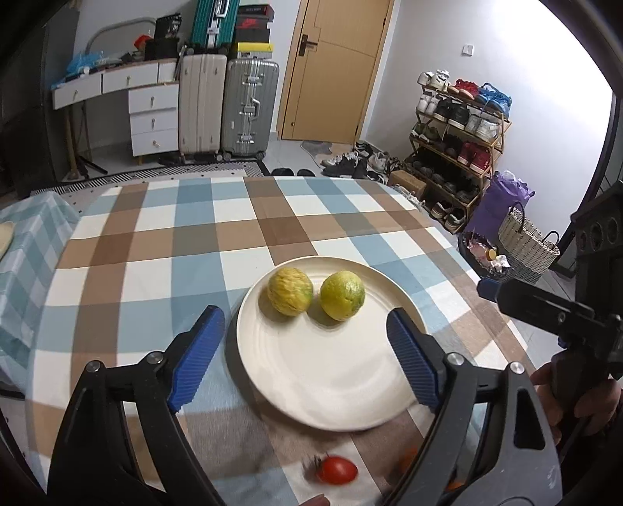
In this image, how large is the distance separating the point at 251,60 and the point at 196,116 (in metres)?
0.503

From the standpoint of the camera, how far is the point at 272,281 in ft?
0.744

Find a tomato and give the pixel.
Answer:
(337, 470)

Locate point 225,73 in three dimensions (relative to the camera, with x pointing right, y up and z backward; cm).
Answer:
(-49.7, 106.1, -115.3)

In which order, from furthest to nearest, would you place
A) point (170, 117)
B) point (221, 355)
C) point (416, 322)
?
point (170, 117) > point (416, 322) > point (221, 355)

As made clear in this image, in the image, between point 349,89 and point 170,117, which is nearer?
point 170,117

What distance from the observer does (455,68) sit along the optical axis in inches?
47.61

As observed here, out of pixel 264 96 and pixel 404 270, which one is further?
pixel 264 96

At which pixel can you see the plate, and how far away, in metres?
[327,382], 0.194 metres

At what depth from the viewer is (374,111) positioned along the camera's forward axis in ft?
7.199

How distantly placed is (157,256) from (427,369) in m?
0.309

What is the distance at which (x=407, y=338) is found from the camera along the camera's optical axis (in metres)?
0.092

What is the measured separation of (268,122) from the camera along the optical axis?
4.907 ft

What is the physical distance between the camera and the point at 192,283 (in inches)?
9.89

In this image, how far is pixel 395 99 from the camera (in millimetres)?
1899

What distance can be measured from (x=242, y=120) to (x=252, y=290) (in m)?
1.495

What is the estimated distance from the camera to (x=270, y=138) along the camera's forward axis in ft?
6.780

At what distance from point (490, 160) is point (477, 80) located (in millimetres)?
685

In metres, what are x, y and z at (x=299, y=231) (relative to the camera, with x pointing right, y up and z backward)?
(-0.008, 0.018, -0.361)
